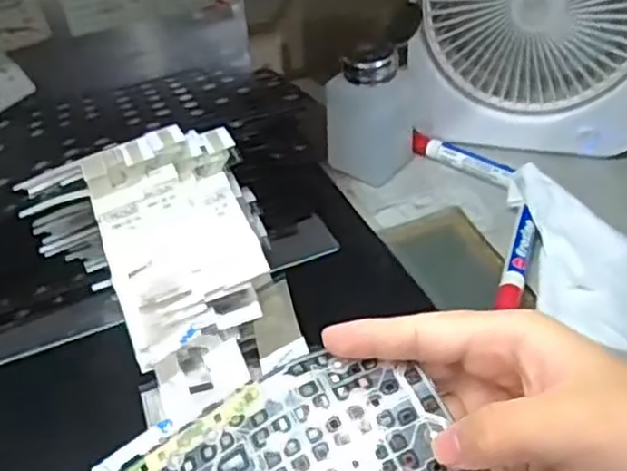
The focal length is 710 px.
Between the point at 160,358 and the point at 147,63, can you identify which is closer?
the point at 160,358

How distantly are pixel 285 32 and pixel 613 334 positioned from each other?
1.463ft

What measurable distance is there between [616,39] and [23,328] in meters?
0.465

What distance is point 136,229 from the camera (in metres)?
0.397

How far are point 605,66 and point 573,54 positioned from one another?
26mm

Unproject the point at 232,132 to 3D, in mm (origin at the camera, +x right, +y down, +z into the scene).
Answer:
(-50, -64, 449)

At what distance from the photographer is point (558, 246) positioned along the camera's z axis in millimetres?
486

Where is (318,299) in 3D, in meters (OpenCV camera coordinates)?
(0.004, 0.044, 0.494)

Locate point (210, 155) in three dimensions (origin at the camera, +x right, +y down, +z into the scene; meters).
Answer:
(-0.062, -0.048, 0.433)

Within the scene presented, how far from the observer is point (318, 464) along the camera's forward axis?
0.891 ft

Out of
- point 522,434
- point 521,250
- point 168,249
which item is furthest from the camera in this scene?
point 521,250

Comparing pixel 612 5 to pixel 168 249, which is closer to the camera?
pixel 168 249

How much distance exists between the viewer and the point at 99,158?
0.428 m

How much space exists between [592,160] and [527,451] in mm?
379

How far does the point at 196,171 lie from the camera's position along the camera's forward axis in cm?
42.4

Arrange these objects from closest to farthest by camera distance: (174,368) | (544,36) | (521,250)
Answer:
(174,368) → (521,250) → (544,36)

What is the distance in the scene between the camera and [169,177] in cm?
41.6

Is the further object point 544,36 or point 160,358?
point 544,36

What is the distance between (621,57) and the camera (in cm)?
52.5

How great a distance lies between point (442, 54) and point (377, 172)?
0.105 meters

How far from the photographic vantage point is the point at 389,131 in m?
0.550

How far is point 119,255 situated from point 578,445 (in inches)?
10.23

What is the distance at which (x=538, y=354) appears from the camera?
10.44 inches
